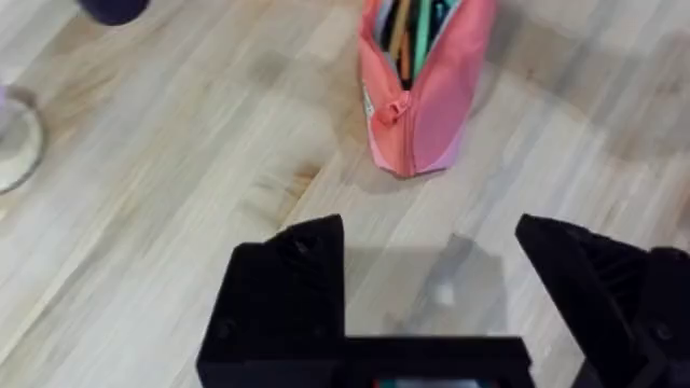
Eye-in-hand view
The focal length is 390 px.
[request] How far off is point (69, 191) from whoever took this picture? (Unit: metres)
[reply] 0.380 m
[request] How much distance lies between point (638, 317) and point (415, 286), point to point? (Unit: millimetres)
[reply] 227 mm
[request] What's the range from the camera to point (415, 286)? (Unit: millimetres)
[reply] 355 mm
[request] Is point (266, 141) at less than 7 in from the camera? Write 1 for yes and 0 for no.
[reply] 0
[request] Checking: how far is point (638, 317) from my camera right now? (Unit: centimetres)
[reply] 13.4 cm
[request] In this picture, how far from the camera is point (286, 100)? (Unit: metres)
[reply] 0.395 m
